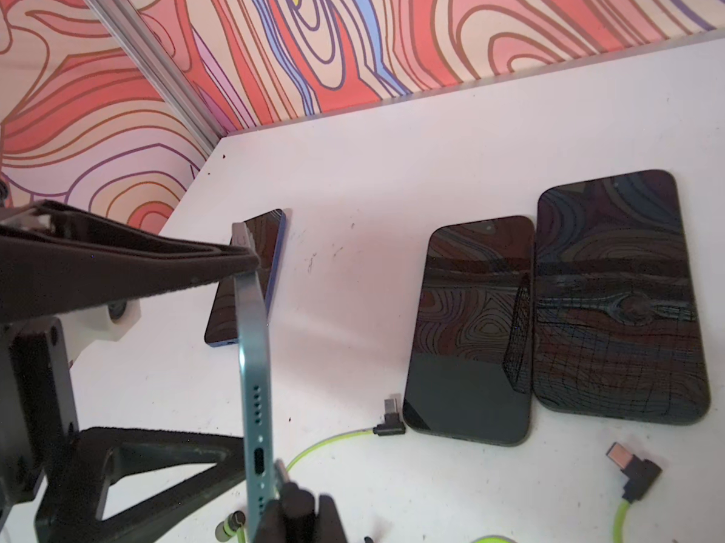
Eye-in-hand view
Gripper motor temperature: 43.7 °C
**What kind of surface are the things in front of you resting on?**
A flat white surface

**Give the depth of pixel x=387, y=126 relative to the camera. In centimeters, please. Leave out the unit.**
46.0

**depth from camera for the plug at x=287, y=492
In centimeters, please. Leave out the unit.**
8.9

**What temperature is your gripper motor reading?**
My gripper motor is reading 43.7 °C.

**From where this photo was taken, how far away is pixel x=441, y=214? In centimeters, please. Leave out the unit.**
35.5

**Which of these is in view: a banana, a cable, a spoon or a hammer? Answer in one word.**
Cable

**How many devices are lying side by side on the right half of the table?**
Two

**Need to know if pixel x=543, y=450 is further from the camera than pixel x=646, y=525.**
Yes.

